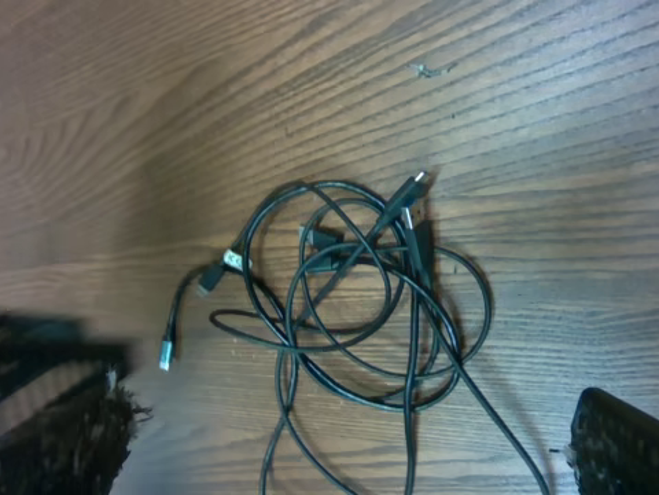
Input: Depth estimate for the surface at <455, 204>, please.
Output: 25cm
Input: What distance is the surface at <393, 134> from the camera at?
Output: 26cm
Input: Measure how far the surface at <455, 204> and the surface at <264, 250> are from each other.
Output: 14cm
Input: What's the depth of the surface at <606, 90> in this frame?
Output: 20cm
